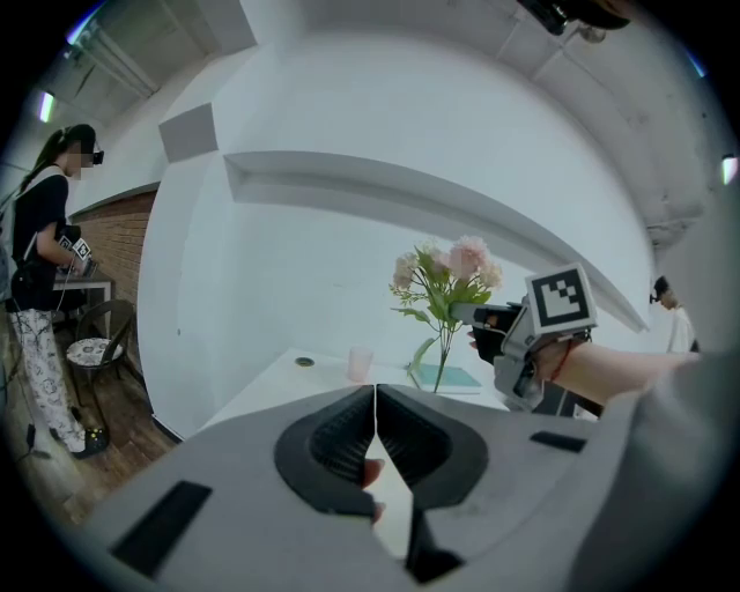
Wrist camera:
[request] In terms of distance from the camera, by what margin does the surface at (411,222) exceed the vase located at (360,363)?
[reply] 14.2 centimetres.
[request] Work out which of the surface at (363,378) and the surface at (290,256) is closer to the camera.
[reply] The surface at (363,378).
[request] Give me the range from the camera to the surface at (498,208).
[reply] 56.3 centimetres.
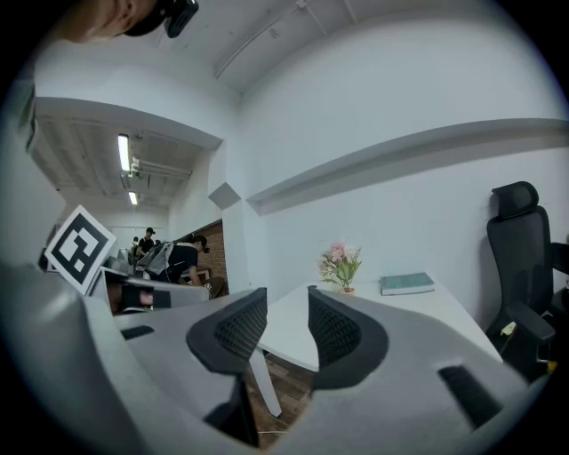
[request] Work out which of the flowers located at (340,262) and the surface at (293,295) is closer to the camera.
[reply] The flowers located at (340,262).
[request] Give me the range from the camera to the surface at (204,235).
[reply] 219.9 centimetres.
